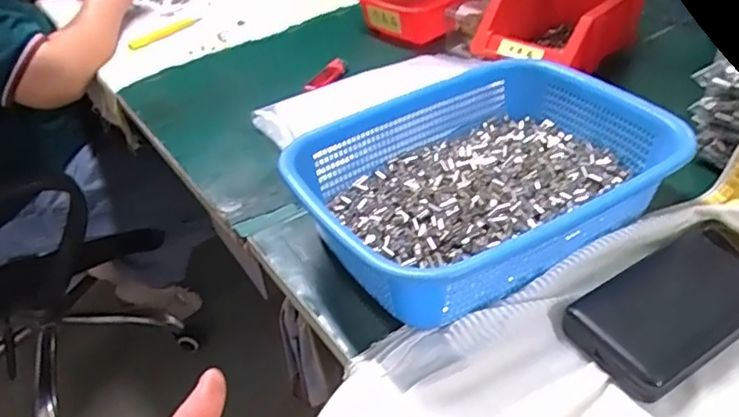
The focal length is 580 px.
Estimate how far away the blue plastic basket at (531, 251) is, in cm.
46.8
